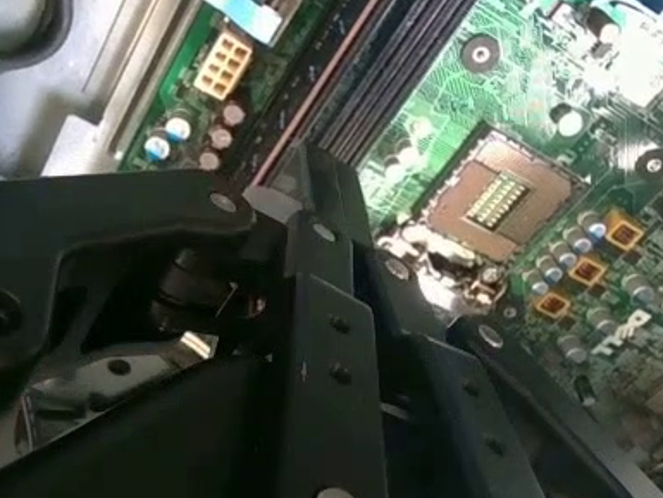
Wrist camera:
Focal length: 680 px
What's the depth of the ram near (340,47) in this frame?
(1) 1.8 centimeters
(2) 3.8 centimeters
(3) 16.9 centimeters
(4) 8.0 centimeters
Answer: (3) 16.9 centimeters
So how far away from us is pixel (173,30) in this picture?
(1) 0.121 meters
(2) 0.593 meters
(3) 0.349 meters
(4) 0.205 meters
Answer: (4) 0.205 meters
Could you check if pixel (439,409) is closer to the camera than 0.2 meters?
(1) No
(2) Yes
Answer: (2) Yes
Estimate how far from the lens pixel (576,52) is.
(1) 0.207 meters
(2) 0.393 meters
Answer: (1) 0.207 meters
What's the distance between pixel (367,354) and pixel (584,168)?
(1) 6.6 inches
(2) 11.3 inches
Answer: (1) 6.6 inches
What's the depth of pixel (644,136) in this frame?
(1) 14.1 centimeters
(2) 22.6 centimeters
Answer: (2) 22.6 centimeters
